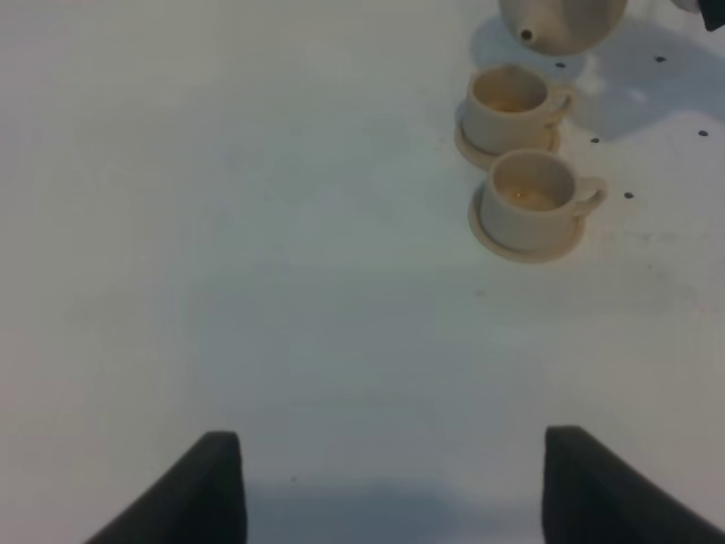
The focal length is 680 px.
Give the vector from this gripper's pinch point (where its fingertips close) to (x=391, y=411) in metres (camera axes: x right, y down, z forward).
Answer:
(0.008, 0.039, 0.227)

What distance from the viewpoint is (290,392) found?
14.08 inches

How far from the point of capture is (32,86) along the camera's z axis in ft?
1.61

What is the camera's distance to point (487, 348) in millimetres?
370

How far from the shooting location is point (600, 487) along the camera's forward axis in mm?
95

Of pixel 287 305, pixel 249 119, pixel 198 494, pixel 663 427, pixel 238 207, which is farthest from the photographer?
pixel 249 119

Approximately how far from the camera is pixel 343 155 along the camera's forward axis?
1.479 feet

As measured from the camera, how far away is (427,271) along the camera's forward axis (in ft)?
1.31

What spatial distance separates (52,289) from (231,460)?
32.4 cm

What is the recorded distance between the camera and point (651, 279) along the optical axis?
39.4cm

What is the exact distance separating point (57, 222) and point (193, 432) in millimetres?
168

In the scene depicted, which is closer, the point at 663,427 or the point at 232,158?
the point at 663,427

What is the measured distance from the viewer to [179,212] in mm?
426

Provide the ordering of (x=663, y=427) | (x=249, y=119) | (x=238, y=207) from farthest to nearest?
(x=249, y=119), (x=238, y=207), (x=663, y=427)

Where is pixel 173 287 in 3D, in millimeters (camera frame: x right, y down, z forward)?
(-112, 6, 395)

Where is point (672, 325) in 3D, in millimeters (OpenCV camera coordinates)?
(165, 27, 378)

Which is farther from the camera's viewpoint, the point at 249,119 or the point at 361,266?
the point at 249,119

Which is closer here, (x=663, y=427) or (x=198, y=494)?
(x=198, y=494)

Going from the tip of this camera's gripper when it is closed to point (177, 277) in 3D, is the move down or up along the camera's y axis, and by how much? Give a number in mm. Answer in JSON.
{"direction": "up", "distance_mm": 30}

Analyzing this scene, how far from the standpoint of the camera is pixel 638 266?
399mm

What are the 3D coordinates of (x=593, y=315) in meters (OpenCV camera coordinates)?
(0.124, 0.022, 0.381)

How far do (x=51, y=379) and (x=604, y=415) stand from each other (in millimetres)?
286

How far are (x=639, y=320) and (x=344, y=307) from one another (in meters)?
0.16

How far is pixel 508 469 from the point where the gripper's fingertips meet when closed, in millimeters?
229

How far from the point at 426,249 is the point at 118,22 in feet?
1.02

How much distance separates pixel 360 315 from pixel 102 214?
17.5cm

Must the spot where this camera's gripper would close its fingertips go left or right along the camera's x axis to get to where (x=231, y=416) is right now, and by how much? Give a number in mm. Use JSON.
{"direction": "left", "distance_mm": 73}
